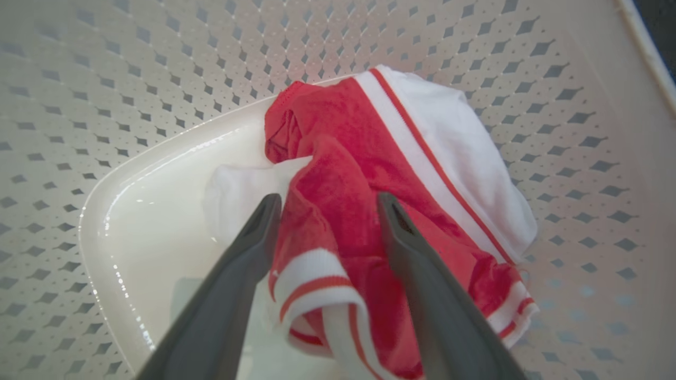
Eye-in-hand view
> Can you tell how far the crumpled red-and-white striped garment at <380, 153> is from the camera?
133 millimeters or so.
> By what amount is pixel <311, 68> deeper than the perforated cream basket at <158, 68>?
Roughly 51 millimeters farther from the camera.
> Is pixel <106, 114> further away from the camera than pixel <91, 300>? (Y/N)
N.
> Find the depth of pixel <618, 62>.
It's about 91 millimeters away.
